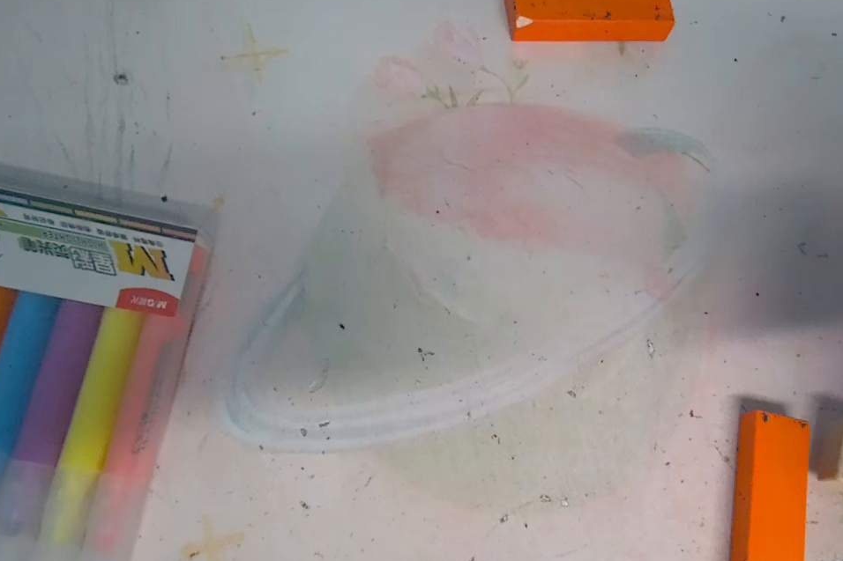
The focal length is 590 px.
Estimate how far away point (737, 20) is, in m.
0.35
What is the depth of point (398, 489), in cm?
26.1
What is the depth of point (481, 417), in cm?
27.3
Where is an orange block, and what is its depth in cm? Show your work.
Pixel: (773, 445)
Edge pixels: (733, 515), (805, 521)
Size in the image = sqrt((805 - 733)**2 + (521 - 515)**2) = 72 px
Physical size ~ 3.3 cm
Distance from the camera = focal length * physical size / size in the image = 590 * 3.3 / 72 = 27.0 cm
